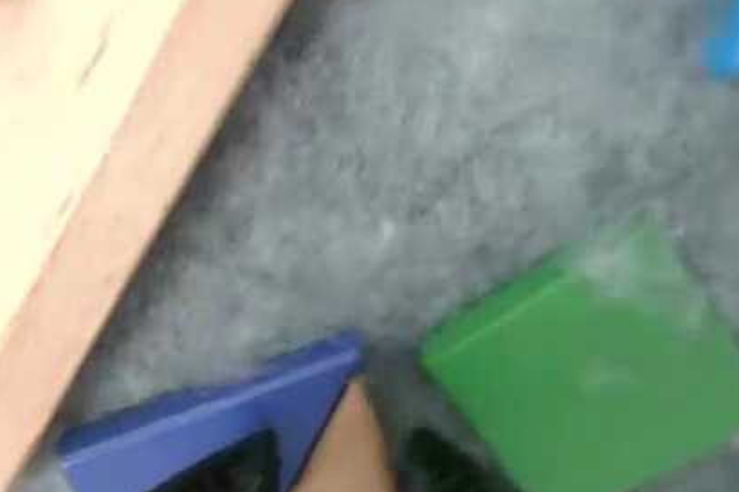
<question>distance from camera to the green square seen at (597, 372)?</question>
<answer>4.5 inches</answer>
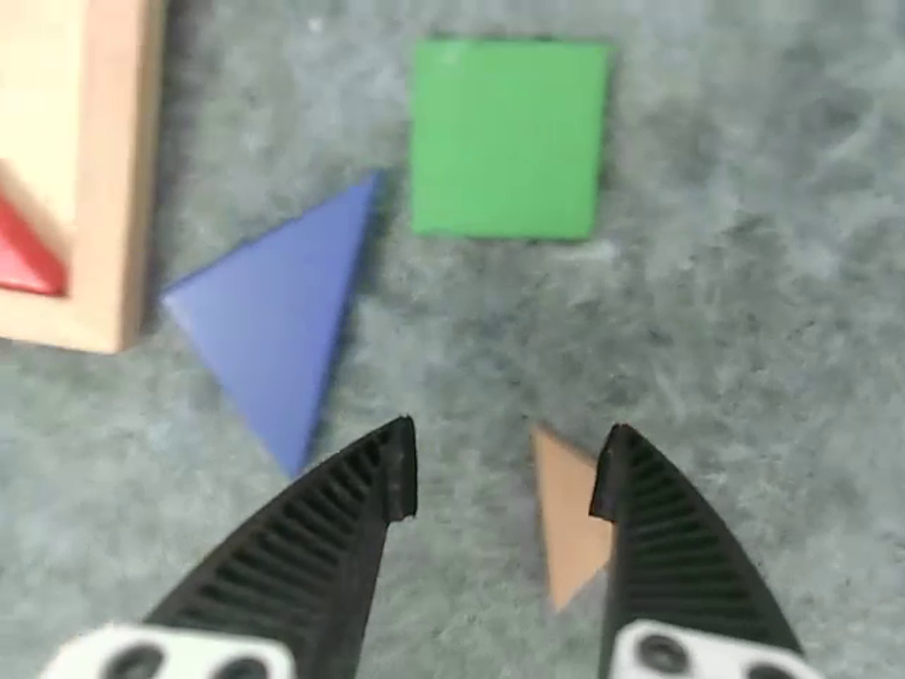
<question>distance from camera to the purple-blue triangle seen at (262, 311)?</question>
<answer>5.3 inches</answer>
